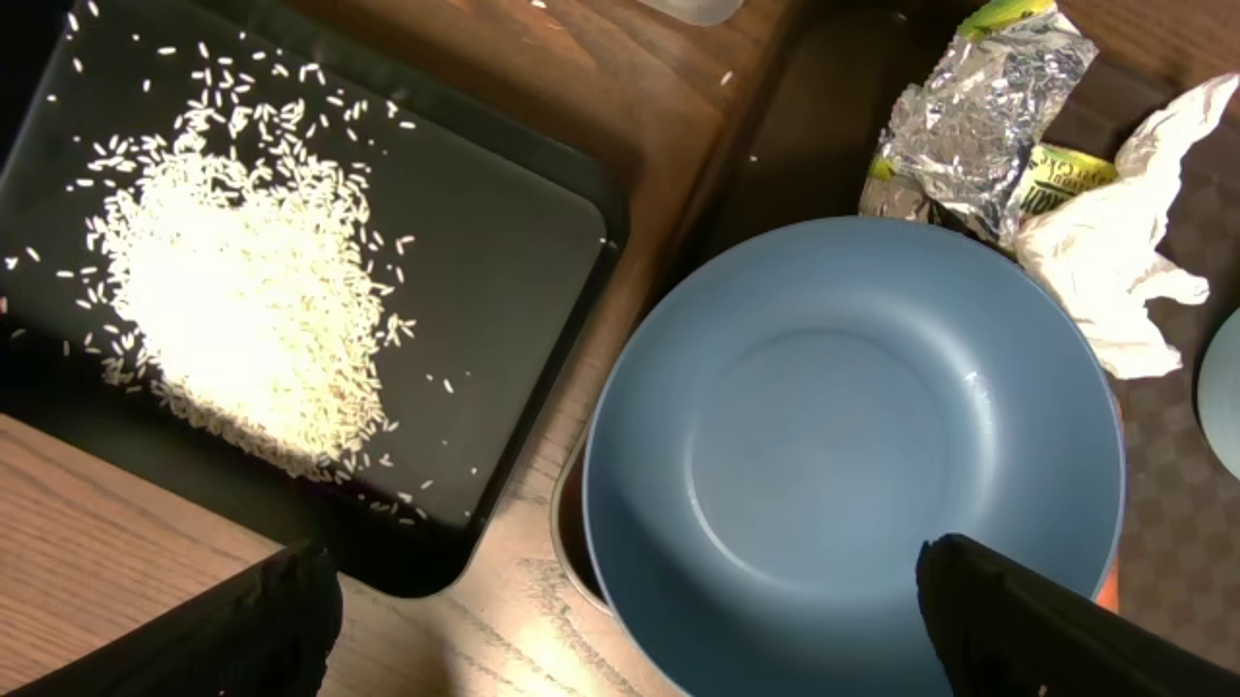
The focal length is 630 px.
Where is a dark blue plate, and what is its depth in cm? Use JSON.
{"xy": [859, 407], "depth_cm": 27.7}
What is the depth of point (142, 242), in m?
0.272
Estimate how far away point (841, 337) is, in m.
0.273
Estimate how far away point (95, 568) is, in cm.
28.6
